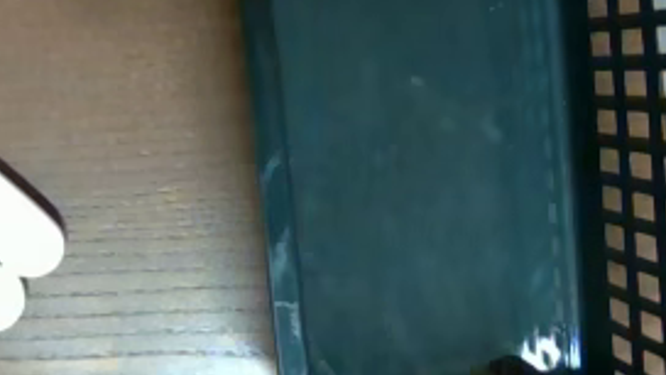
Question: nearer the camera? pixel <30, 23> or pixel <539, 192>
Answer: pixel <30, 23>

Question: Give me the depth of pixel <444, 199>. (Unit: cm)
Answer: 28.0

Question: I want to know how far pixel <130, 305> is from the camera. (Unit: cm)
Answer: 26.6

